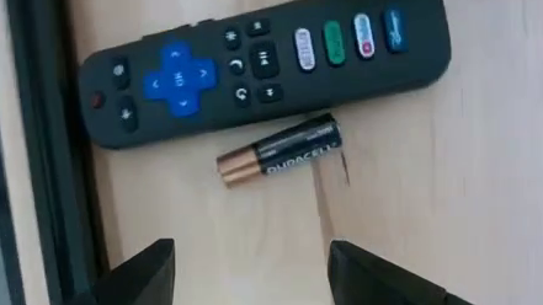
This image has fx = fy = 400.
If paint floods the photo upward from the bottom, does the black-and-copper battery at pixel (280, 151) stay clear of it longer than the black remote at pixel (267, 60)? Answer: no
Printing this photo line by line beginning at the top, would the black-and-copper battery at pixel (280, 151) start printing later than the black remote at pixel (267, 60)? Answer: yes
